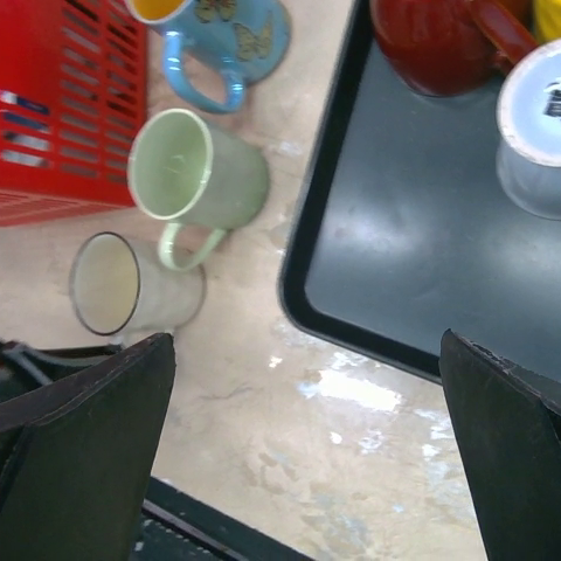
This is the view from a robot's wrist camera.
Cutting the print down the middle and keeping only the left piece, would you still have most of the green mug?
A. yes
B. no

A

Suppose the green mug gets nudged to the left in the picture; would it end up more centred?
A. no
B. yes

A

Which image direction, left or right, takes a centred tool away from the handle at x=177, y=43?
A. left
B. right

B

